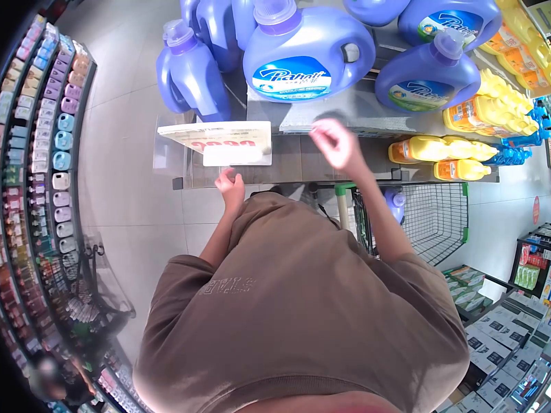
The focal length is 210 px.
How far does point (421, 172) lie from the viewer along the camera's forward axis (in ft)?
2.170

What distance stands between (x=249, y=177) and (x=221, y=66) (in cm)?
34.4

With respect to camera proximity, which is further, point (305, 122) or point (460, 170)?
point (460, 170)

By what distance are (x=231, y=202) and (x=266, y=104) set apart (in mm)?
251

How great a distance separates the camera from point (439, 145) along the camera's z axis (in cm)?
44.1

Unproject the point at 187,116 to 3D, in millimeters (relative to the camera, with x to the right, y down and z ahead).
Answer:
(-304, -300, 629)

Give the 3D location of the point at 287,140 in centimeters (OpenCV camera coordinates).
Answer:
(3.5, -20.6, 64.3)

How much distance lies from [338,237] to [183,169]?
0.516 m

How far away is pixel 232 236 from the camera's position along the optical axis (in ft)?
1.664

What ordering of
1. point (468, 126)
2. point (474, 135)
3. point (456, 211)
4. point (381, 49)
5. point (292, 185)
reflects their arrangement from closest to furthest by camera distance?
point (381, 49) → point (468, 126) → point (474, 135) → point (456, 211) → point (292, 185)

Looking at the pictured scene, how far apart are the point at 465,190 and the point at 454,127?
1.981 feet

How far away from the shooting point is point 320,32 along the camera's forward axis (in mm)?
211

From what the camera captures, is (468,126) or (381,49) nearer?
(381,49)

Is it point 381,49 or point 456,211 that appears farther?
point 456,211

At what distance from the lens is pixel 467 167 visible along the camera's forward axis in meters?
0.481

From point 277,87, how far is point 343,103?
183 millimetres

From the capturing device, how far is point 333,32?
0.686ft

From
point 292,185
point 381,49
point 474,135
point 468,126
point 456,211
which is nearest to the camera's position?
point 381,49

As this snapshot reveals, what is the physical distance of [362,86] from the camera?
1.446 feet

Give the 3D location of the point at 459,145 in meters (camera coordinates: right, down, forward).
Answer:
(0.549, -0.186, 0.442)

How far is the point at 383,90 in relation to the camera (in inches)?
15.06

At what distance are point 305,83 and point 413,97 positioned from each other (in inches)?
9.68

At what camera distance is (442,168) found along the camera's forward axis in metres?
0.588
